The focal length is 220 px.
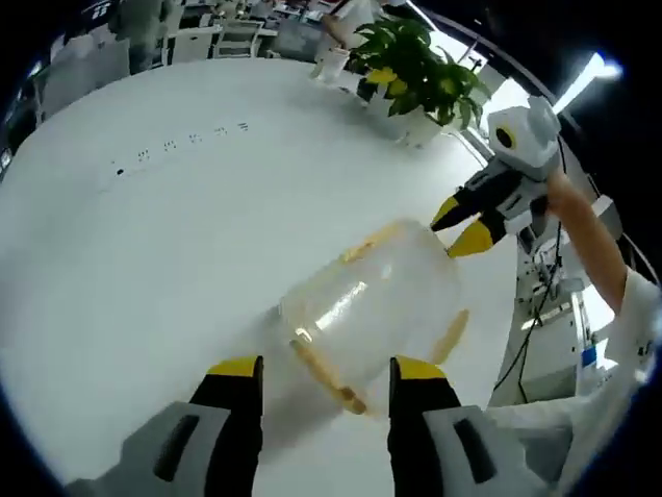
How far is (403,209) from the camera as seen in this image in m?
0.319

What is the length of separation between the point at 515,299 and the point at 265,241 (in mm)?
438

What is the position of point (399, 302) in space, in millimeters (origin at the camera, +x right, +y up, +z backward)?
(71, -56, -217)

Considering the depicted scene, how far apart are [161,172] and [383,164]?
373 millimetres

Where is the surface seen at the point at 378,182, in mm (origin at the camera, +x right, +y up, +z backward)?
(76, 106, -341)

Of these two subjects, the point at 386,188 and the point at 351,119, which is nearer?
the point at 386,188

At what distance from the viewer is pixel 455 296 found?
25.4 cm

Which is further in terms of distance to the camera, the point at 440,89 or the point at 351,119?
the point at 351,119

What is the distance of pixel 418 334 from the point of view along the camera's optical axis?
0.673 feet

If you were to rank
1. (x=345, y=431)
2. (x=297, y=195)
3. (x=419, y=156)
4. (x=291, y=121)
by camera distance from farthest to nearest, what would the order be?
(x=419, y=156) > (x=291, y=121) > (x=297, y=195) > (x=345, y=431)

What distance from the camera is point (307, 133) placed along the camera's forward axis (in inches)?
14.62

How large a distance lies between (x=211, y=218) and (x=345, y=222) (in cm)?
15.4

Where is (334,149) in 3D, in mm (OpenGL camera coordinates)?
(7, 174, -362)

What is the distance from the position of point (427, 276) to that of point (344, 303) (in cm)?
12.5

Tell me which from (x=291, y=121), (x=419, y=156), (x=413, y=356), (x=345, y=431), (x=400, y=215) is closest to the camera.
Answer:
(x=345, y=431)

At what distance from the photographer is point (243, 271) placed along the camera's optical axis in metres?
0.192

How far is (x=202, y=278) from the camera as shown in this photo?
17.5 cm

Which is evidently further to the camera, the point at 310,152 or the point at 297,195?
the point at 310,152

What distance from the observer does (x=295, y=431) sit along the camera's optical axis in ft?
0.413

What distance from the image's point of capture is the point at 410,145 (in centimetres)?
50.9

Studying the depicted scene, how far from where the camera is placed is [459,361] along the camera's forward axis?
0.659 ft

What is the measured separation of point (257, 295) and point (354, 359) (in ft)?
0.330

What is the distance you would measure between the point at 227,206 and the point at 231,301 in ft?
0.366
